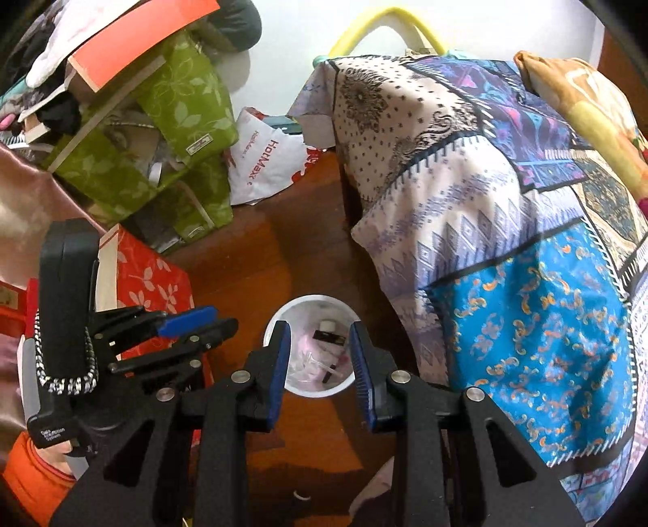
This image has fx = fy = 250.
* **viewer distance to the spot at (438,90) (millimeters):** 188
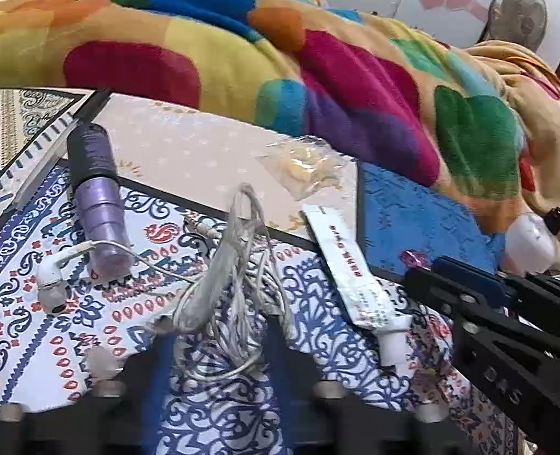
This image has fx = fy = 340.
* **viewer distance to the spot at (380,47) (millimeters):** 326
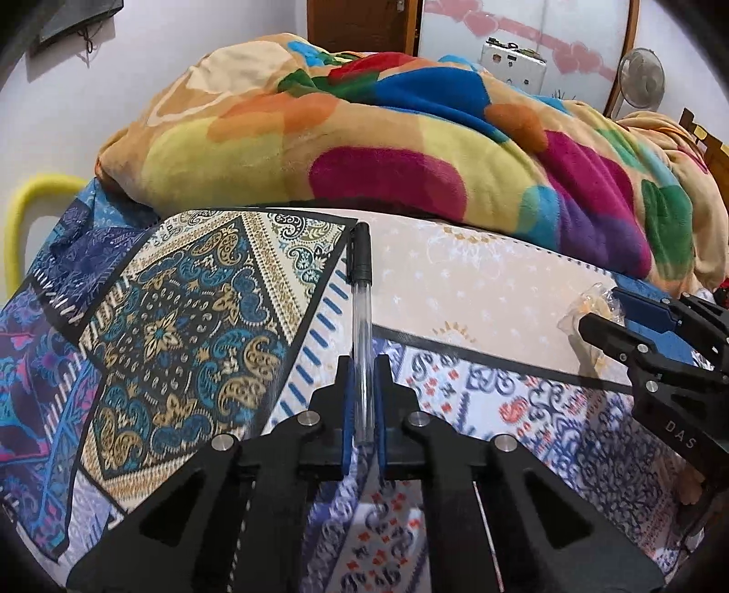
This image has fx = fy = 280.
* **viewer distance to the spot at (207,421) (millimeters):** 112
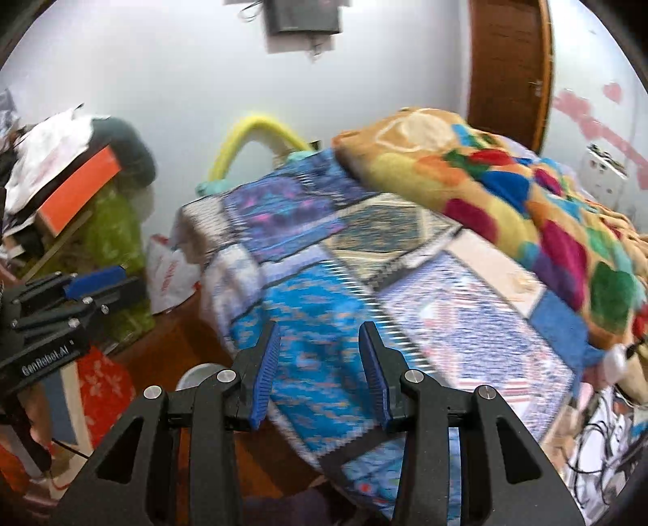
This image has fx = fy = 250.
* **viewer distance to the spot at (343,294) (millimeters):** 352
